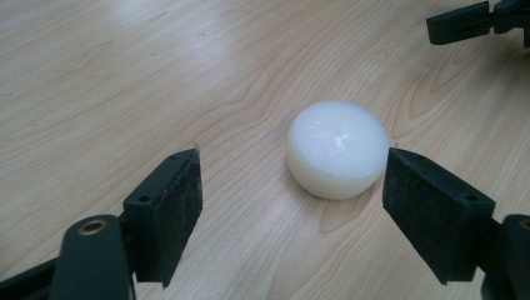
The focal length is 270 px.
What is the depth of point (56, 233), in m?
0.176
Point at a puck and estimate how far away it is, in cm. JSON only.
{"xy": [336, 149], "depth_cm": 16.3}
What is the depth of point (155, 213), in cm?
6.6
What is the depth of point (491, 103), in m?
0.228
